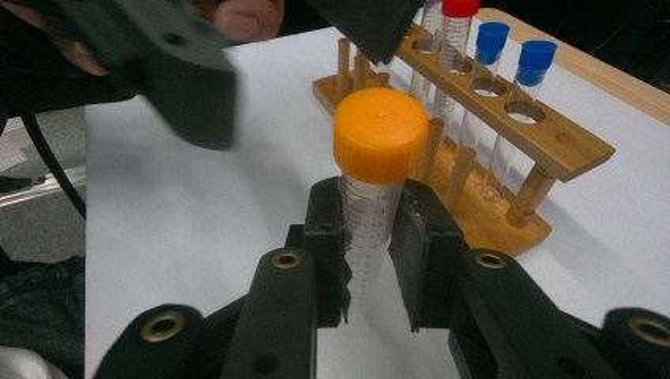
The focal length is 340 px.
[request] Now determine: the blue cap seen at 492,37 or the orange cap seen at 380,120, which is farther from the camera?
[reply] The blue cap
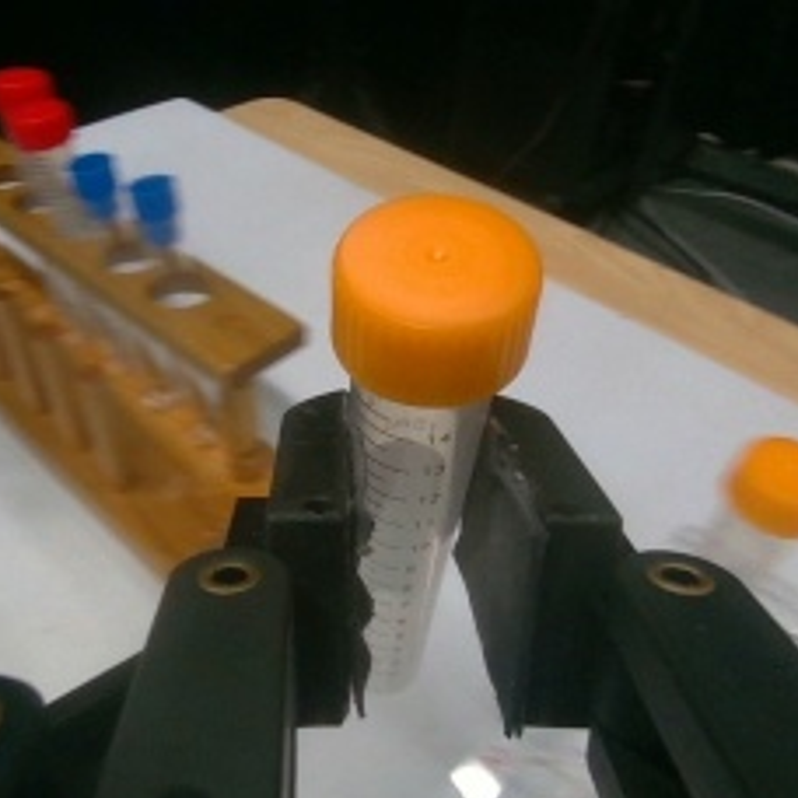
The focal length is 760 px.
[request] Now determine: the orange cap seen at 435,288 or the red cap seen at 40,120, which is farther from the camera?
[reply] The red cap
